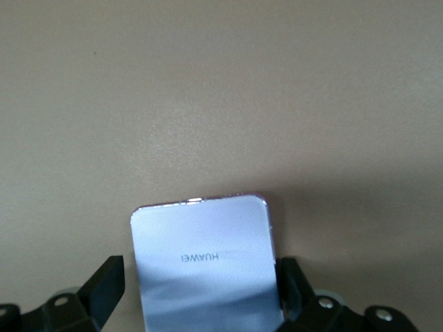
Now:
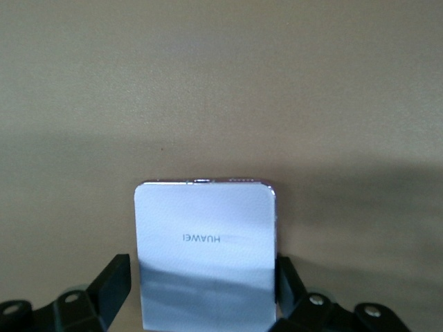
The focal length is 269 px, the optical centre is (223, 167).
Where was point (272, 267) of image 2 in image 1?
moved
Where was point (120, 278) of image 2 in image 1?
on the gripper
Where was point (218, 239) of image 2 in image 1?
moved
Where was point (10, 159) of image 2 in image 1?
out of view
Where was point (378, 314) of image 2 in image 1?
on the gripper
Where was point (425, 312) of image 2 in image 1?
out of view
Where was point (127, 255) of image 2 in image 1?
on the gripper
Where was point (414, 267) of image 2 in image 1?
out of view
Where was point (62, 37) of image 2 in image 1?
out of view
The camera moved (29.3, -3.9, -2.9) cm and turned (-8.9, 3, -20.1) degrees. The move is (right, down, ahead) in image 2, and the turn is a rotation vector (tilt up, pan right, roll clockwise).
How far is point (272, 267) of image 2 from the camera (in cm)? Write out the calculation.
In image 1: it moved, so can't triangulate
Depth by eye ≈ 13.8 cm
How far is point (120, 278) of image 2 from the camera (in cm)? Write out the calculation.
In image 1: it moves with the camera, so can't triangulate
Depth by eye ≈ 13.8 cm
